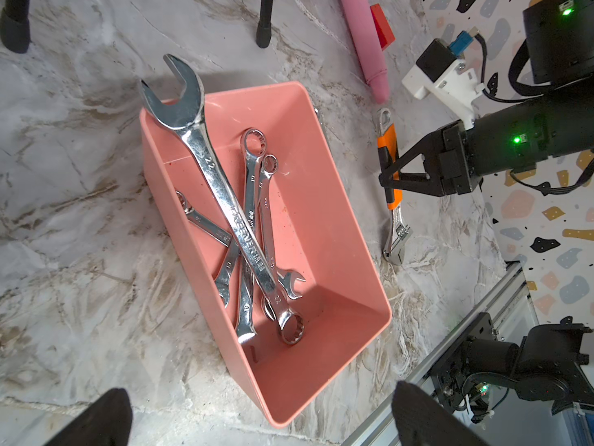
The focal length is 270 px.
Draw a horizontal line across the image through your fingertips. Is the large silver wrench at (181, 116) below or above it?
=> Above
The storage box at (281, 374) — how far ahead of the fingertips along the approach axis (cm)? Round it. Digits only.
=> 11
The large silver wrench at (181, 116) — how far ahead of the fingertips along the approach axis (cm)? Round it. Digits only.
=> 14
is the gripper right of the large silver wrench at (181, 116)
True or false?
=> True
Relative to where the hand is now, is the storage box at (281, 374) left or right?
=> right
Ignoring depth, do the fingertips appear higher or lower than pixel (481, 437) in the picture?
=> Higher
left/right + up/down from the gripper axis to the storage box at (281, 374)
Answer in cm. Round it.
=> 2 right, 13 down
